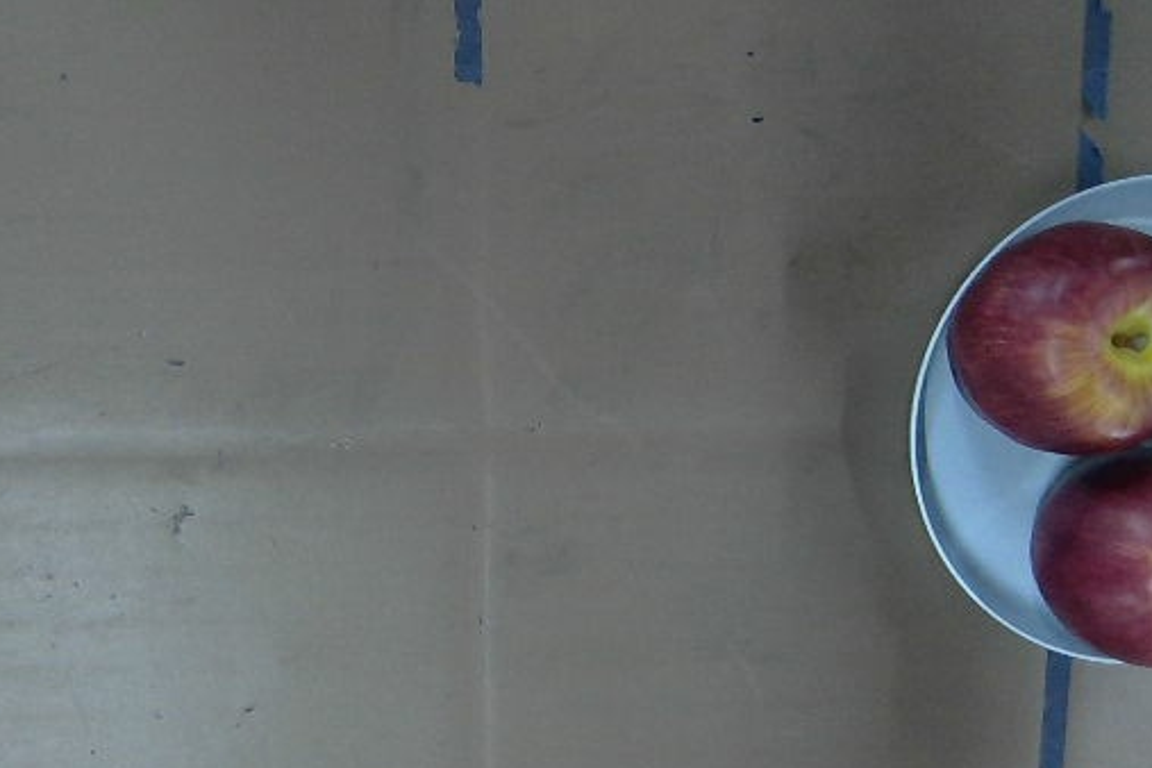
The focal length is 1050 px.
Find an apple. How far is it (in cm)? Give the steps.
Position in the image: (1055, 337)
Endpoints: (1055, 226), (1055, 451)
Apparent span = 451 − 226 = 225 px
True span ≈ 7.6 cm
Depth = focal length × true span ÷ apparent span = 1050 × 7.6 ÷ 225 = 35.5 cm
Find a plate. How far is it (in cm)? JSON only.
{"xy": [984, 485], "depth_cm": 40.5}
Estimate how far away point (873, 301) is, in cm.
40.3
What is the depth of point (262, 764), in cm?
42.7
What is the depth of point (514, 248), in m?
0.400
